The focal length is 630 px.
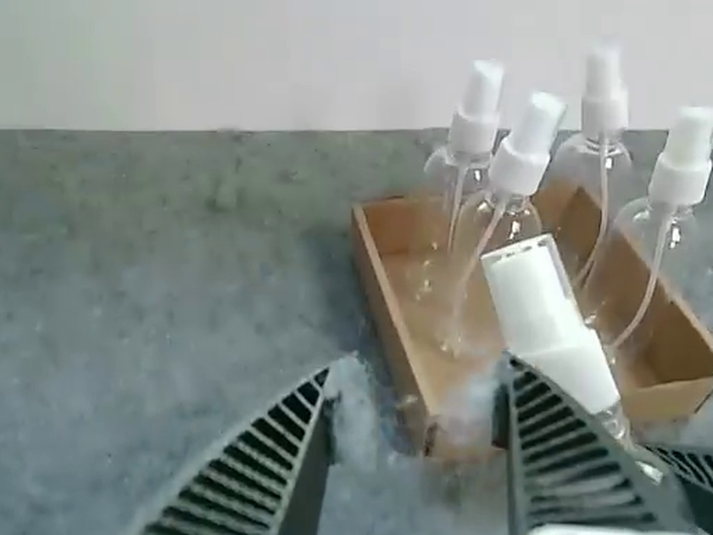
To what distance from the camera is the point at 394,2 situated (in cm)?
43.3

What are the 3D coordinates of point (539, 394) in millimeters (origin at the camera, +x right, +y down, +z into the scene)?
(33, 23, 113)

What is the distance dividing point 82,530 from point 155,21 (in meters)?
0.320

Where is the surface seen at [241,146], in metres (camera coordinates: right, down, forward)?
(-0.082, -0.086, 0.456)

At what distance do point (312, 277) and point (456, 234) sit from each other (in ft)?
0.290

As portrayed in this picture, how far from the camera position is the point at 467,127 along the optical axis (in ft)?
0.950

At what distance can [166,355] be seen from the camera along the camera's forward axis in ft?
1.060

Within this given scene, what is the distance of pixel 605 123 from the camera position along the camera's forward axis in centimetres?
30.5

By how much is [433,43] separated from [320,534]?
0.341 meters

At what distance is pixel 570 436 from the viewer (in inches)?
3.96

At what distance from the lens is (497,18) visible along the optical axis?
1.469 ft

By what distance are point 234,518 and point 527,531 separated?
4.1 cm

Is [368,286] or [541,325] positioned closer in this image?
[541,325]

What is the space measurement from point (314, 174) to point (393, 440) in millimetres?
210

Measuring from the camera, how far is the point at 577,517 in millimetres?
83

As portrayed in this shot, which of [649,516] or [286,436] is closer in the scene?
[649,516]

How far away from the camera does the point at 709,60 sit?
0.481m

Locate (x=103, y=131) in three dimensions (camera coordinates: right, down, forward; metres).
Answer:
(-0.180, -0.097, 0.460)

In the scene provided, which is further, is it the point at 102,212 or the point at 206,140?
the point at 206,140

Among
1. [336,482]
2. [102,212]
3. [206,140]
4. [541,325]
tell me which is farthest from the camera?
[206,140]

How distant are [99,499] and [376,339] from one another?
5.90 inches

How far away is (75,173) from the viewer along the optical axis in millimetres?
425

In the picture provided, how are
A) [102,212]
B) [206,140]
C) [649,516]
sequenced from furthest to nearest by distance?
[206,140]
[102,212]
[649,516]
